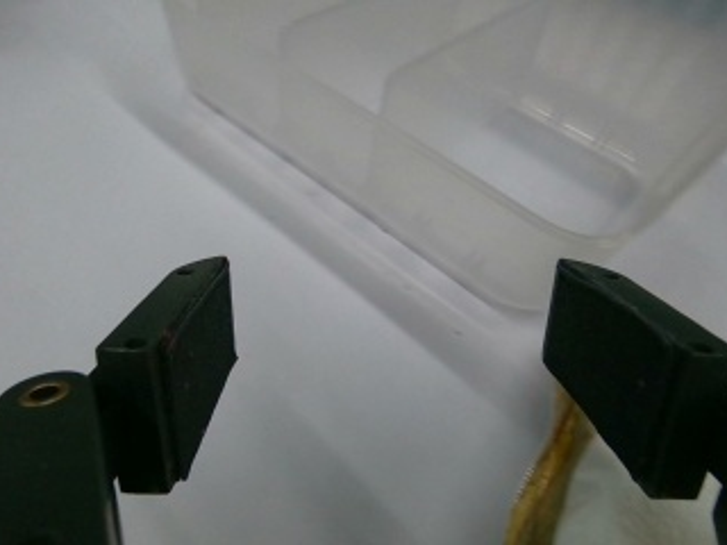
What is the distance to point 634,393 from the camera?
0.254 ft

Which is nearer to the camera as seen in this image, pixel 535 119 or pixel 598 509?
pixel 598 509

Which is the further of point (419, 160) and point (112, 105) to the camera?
point (112, 105)

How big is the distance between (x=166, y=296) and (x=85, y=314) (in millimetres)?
107

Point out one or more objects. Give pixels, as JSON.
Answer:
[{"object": "clear container", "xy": [503, 126]}]

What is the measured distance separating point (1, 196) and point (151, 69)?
10.7 centimetres

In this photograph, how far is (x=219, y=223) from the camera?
19.9 centimetres

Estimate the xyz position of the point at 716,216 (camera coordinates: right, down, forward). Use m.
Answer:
(0.167, -0.026, 0.238)

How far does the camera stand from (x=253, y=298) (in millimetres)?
179

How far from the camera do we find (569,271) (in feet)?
0.32

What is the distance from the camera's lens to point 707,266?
0.713ft

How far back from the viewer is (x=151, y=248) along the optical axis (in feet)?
0.61

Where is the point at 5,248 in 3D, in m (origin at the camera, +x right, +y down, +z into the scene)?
(-0.134, -0.009, 0.179)

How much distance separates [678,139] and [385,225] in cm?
15.1

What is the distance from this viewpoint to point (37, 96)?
234mm

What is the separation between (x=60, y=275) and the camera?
0.17 meters

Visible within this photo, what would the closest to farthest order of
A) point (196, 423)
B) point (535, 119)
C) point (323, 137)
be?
point (196, 423), point (323, 137), point (535, 119)

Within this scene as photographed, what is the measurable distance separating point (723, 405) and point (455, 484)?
3.68 inches
